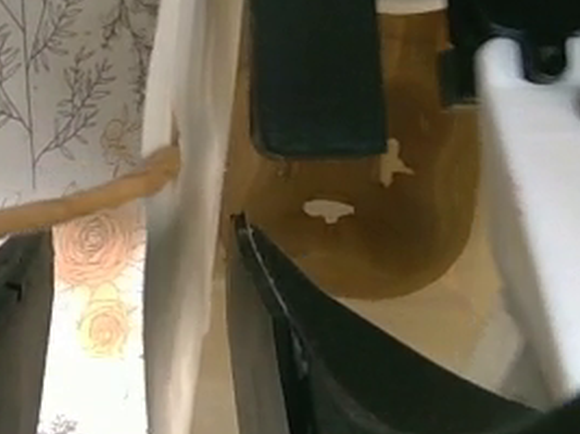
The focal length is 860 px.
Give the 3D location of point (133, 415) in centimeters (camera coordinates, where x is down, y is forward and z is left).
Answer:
(9.1, 39.6, 7.2)

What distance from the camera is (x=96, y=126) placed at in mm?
348

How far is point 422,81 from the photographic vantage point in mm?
351

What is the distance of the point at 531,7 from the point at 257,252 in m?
0.053

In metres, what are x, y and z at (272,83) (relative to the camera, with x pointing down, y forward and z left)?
(-0.022, 0.142, 0.003)

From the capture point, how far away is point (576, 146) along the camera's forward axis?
122 mm

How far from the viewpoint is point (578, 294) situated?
0.114 meters

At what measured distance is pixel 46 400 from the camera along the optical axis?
36.2 cm

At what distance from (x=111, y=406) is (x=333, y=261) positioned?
124 millimetres

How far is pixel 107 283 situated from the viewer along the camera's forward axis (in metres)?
0.369

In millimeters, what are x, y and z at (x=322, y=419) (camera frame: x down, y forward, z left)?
(16, 72, -2)

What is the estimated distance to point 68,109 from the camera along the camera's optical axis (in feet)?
1.104

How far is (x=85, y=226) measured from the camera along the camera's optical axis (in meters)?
0.354

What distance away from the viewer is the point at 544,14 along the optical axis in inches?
4.98

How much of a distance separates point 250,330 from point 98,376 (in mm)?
277
